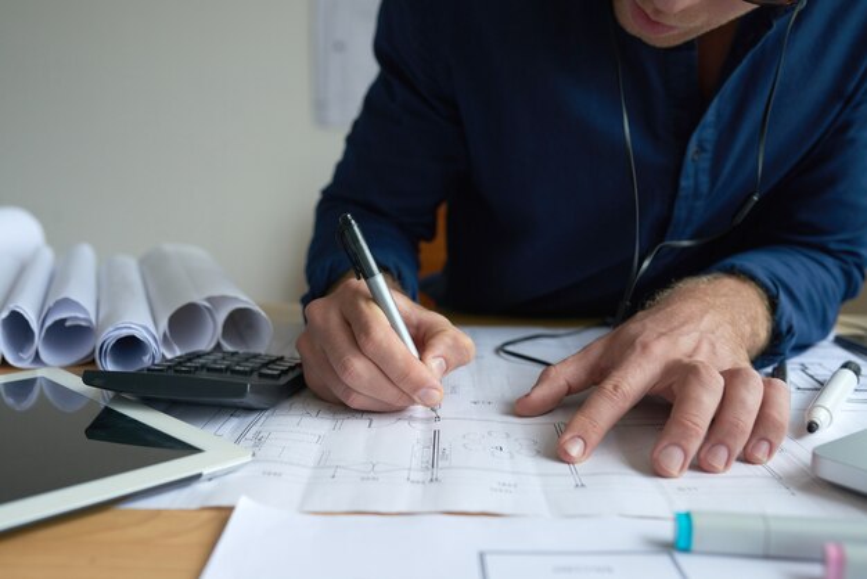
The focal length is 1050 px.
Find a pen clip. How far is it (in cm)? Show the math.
Location: (356, 248)
Edges: (341, 215), (370, 277)
Size in the image = sqrt((370 - 341)**2 + (277 - 215)**2) = 68 px
Real size ~ 4.8 cm
Distance from the camera = focal length * real size / size in the image = 1050 * 4.8 / 68 = 74.1 cm
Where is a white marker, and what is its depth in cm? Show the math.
Location: (833, 396)
Edges: (808, 431), (856, 363)
Size in the image = sqrt((856 - 808)**2 + (431 - 363)**2) = 83 px
Real size ~ 5.8 cm
Distance from the camera = focal length * real size / size in the image = 1050 * 5.8 / 83 = 73.4 cm
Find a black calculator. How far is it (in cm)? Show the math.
Location: (209, 380)
Edges: (85, 380), (301, 377)
Size in the image = sqrt((301 - 85)**2 + (380 - 377)**2) = 216 px
Real size ~ 14.6 cm
Distance from the camera = focal length * real size / size in the image = 1050 * 14.6 / 216 = 71.0 cm
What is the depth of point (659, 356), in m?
0.727
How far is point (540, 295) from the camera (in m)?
1.106
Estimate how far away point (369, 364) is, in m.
0.713
